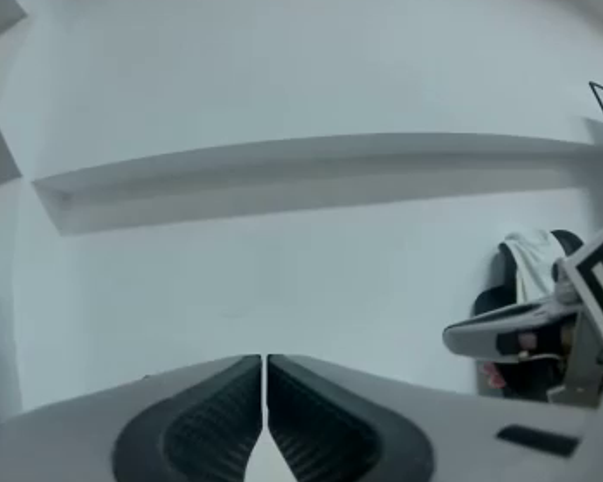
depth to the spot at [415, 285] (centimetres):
79
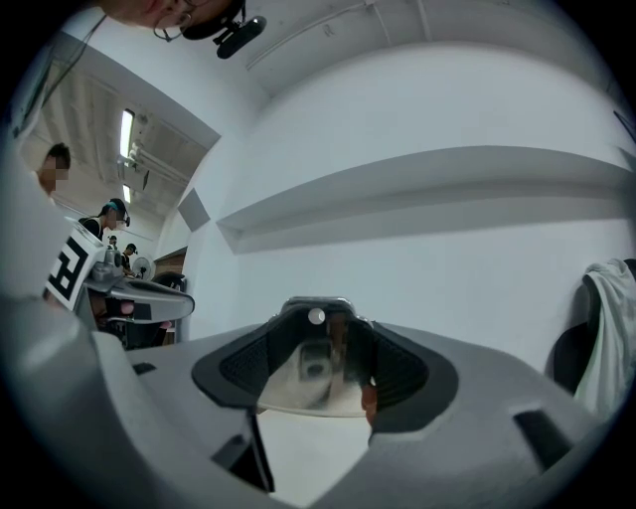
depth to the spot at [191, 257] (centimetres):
75
